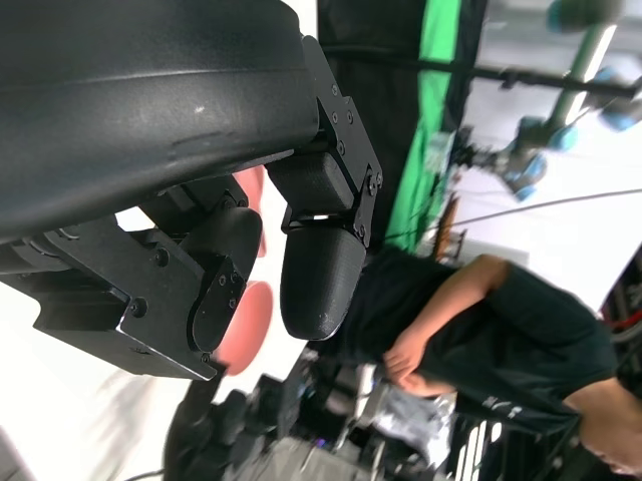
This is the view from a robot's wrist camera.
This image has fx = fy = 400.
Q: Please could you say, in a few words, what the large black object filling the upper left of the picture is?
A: Part of the robot gripper
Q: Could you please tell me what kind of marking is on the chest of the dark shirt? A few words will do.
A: A small, light-colored print
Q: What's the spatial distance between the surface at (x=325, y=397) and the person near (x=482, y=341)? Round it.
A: about 145 cm
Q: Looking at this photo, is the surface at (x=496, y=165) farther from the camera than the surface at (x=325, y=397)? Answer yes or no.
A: no
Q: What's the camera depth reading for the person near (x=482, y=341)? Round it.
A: about 92 cm
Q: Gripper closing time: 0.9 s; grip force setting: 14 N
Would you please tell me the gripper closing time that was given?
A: The gripper closing time given is 0.9 s.
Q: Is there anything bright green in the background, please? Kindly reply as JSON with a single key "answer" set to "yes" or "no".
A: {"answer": "yes"}
